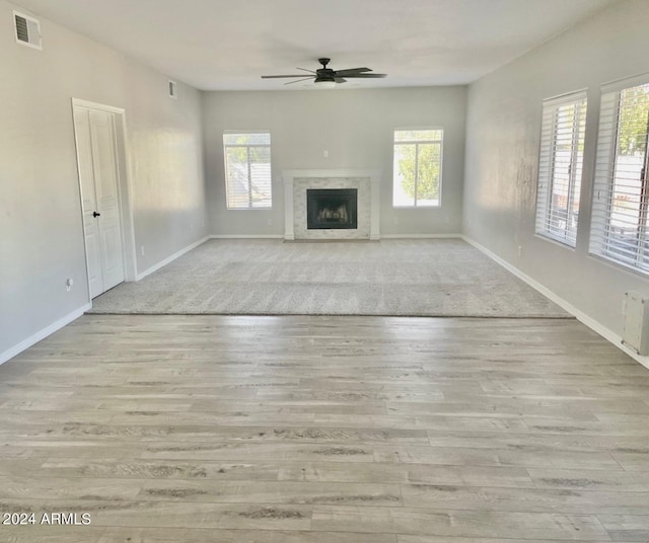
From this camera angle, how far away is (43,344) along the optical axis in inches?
168

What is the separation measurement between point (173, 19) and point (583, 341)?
4479 millimetres

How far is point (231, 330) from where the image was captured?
4570 mm

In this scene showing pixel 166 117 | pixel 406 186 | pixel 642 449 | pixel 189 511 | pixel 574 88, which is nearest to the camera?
pixel 189 511

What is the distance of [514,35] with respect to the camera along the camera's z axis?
17.4 ft

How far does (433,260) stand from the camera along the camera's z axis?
7555 mm

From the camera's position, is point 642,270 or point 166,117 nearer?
point 642,270

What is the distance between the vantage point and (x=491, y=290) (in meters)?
5.86

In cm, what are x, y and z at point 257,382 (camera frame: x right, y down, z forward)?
(-46, 76, 351)

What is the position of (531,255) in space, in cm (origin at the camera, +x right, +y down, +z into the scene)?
(246, -19, 608)

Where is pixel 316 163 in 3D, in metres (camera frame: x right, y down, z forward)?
(-0.14, -2.03, 9.60)

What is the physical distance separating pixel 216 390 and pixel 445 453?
5.07ft

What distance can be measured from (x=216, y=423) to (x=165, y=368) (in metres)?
0.99

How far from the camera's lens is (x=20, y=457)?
2615 mm

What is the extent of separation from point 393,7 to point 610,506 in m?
3.86

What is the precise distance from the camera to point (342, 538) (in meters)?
2.04

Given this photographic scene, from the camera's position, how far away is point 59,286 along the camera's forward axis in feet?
15.6

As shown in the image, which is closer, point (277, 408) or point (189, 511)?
point (189, 511)

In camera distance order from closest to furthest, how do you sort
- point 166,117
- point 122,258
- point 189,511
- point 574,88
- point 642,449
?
point 189,511, point 642,449, point 574,88, point 122,258, point 166,117

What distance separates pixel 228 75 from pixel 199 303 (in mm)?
3927

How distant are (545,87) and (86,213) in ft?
17.0

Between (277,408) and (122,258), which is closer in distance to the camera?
(277,408)

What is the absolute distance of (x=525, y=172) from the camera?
6301 mm
